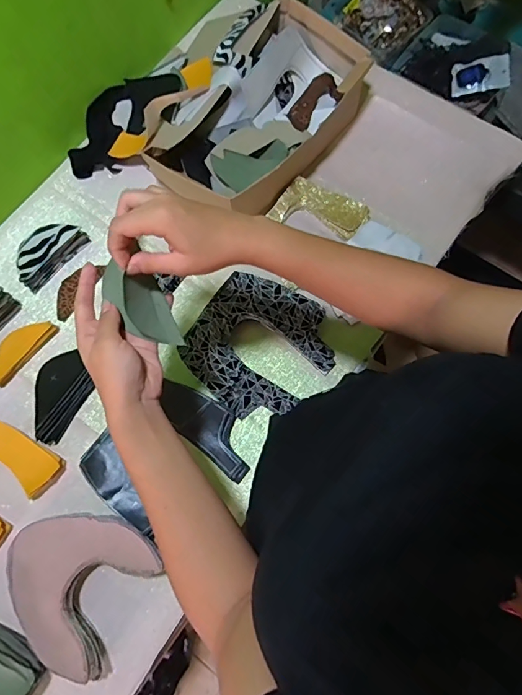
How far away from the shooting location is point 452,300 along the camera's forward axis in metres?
0.359

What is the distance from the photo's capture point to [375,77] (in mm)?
737

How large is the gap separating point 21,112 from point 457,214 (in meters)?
0.681

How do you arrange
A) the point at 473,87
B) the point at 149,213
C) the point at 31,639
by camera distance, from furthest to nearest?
the point at 473,87
the point at 31,639
the point at 149,213

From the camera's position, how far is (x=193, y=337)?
0.611 meters

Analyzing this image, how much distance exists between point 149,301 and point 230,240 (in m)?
0.105

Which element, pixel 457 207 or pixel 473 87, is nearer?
pixel 457 207

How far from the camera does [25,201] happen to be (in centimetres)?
70.9

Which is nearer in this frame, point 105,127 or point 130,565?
point 130,565

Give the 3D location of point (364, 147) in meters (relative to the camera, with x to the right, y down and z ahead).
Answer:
(0.171, -0.331, 0.708)

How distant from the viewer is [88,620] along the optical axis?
54.0cm

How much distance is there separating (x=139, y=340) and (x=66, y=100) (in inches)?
19.70

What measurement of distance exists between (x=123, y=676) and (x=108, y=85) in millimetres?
867

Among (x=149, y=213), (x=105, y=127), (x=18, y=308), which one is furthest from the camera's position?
(x=105, y=127)

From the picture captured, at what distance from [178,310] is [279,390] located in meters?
0.196

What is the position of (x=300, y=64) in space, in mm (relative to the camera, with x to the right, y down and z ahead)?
(64, -460, 693)

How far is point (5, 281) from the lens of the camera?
2.214 ft

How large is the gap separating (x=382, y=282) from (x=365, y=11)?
0.818 m

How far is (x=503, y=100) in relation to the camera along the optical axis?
0.823 metres

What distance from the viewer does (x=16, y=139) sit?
642mm

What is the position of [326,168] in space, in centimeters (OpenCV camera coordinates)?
(10.9, -29.7, 71.0)

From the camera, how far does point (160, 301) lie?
415mm

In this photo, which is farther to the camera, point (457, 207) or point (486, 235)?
point (486, 235)
